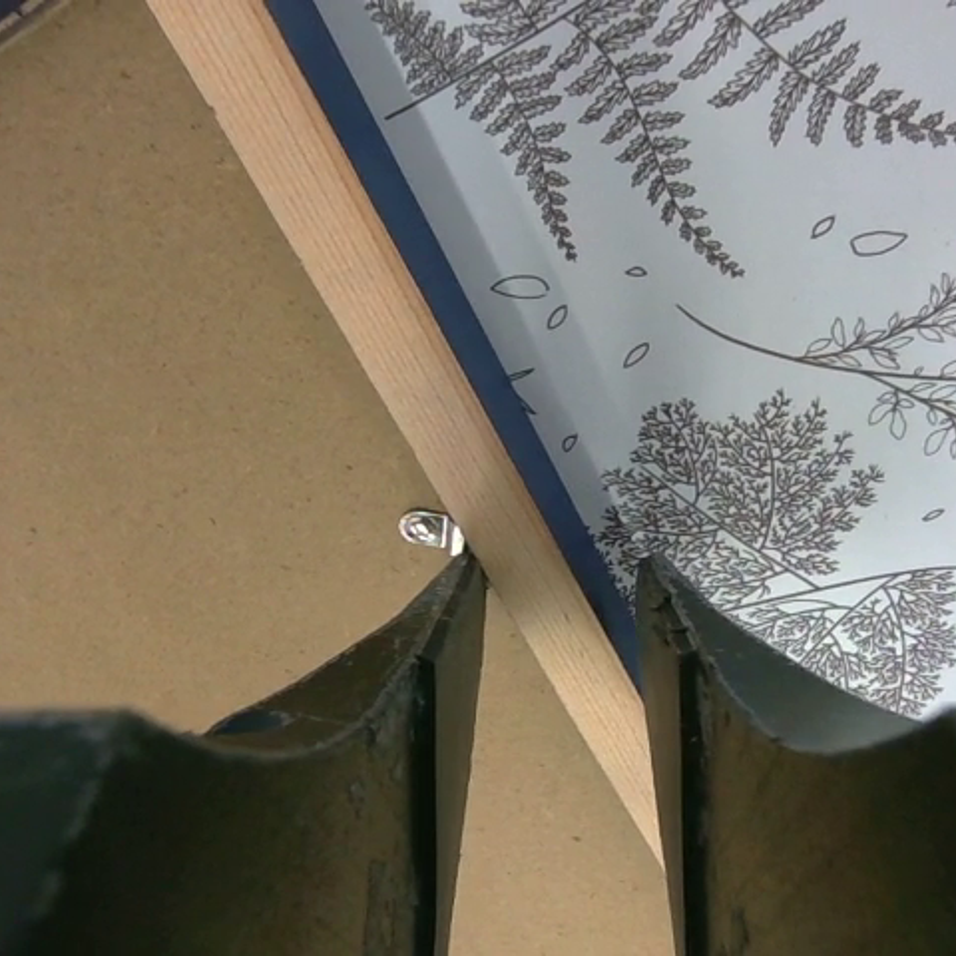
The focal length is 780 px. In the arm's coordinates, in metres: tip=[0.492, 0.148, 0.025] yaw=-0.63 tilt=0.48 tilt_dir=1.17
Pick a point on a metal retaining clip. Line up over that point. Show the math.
Metal retaining clip: at (433, 530)
Spot straight below the gripper: (557, 573)
Error right in the image ≈ -0.026 m
Error up in the image ≈ 0.005 m
Image right, in the arm's axes = (cos(yaw), sin(yaw)) = (cos(-0.63), sin(-0.63)) = (0.808, -0.589)
Image up, in the arm's axes = (-sin(yaw), cos(yaw)) = (0.589, 0.808)
Move = error right × image right + error up × image up = -0.026 × (0.808, -0.589) + 0.005 × (0.589, 0.808) = (-0.018, 0.019) m
Goal = tip + move = (0.492, 0.148) + (-0.018, 0.019) = (0.474, 0.167) m
Distance to move = √((-0.018)² + 0.019²) = 0.026 m
Lined up already (within 0.02 m)? 0.026 ≥ 0.02, so no
